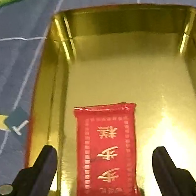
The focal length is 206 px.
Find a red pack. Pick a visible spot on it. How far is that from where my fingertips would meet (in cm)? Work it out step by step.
Where the fingertips would meet: pixel (103, 147), depth: about 13.1 cm
Red pack: pixel (105, 160), depth: about 17.3 cm
Ahead = object depth - fingertip depth = 17.3 - 13.1 = 4.2 cm
Right of the fingertips: about 0.2 cm
Down from the fingertips: about 2.4 cm
Straight-line distance = sqrt(ahead^2 + right^2 + down^2) = sqrt(4.2^2 + 0.2^2 + 2.4^2) = 4.8 cm
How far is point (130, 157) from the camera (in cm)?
17.2
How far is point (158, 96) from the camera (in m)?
0.214
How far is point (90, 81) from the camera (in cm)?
23.1
